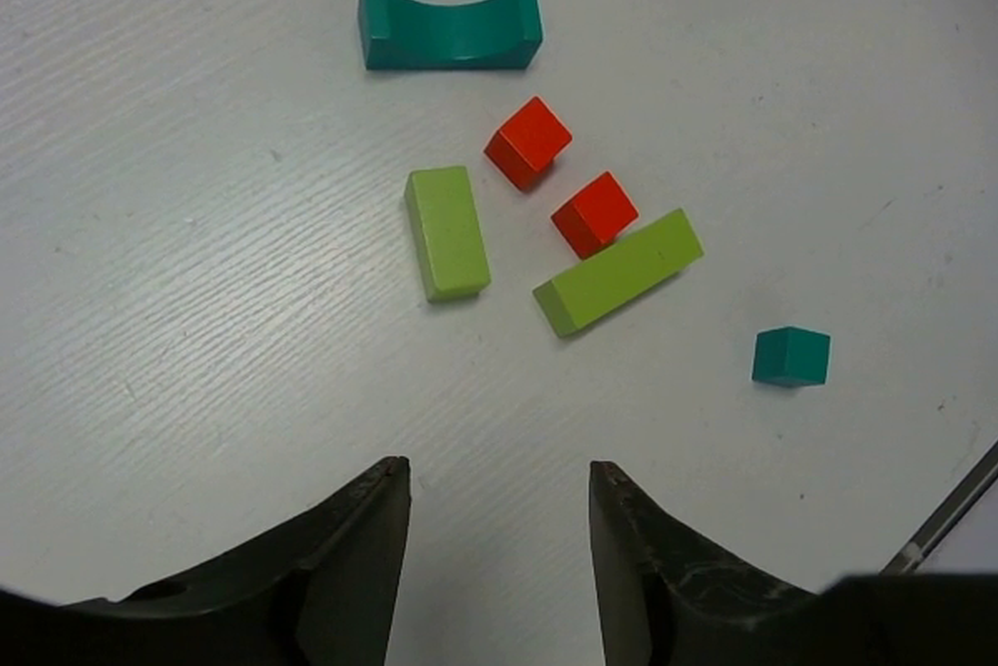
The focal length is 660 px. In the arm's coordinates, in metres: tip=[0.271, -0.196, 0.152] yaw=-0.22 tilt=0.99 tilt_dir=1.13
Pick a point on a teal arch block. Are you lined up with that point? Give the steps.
Teal arch block: at (408, 34)
Going straight down, the gripper lands at: (405, 462)
Error right in the image ≈ -0.006 m
Error up in the image ≈ 0.181 m
Image right, in the arm's axes = (cos(yaw), sin(yaw)) = (cos(-0.22), sin(-0.22)) = (0.976, -0.218)
Image up, in the arm's axes = (-sin(yaw), cos(yaw)) = (0.218, 0.976)
Move = error right · image right + error up · image up = -0.006 · (0.976, -0.218) + 0.181 · (0.218, 0.976) = (0.034, 0.178) m
New position = tip + move = (0.271, -0.196) + (0.034, 0.178) = (0.305, -0.018) m
Length of the move = √(0.034² + 0.178²) = 0.181 m
Lined up (within 0.02 m)? 0.181 ≥ 0.02, so no
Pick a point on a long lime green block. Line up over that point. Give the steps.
Long lime green block: at (659, 250)
Going straight down, the gripper lands at: (405, 462)
Error right in the image ≈ 0.109 m
Error up in the image ≈ 0.096 m
Image right, in the arm's axes = (cos(yaw), sin(yaw)) = (cos(-0.22), sin(-0.22)) = (0.976, -0.218)
Image up, in the arm's axes = (-sin(yaw), cos(yaw)) = (0.218, 0.976)
Move = error right · image right + error up · image up = 0.109 · (0.976, -0.218) + 0.096 · (0.218, 0.976) = (0.127, 0.070) m
New position = tip + move = (0.271, -0.196) + (0.127, 0.070) = (0.398, -0.126) m
Length of the move = √(0.127² + 0.070²) = 0.145 m
Lined up already (within 0.02 m)? 0.145 ≥ 0.02, so no
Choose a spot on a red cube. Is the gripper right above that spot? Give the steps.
Red cube: at (601, 212)
Going straight down, the gripper lands at: (405, 462)
Error right in the image ≈ 0.080 m
Error up in the image ≈ 0.110 m
Image right, in the arm's axes = (cos(yaw), sin(yaw)) = (cos(-0.22), sin(-0.22)) = (0.976, -0.218)
Image up, in the arm's axes = (-sin(yaw), cos(yaw)) = (0.218, 0.976)
Move = error right · image right + error up · image up = 0.080 · (0.976, -0.218) + 0.110 · (0.218, 0.976) = (0.102, 0.090) m
New position = tip + move = (0.271, -0.196) + (0.102, 0.090) = (0.373, -0.106) m
Length of the move = √(0.102² + 0.090²) = 0.136 m
Lined up (within 0.02 m)? 0.136 ≥ 0.02, so no
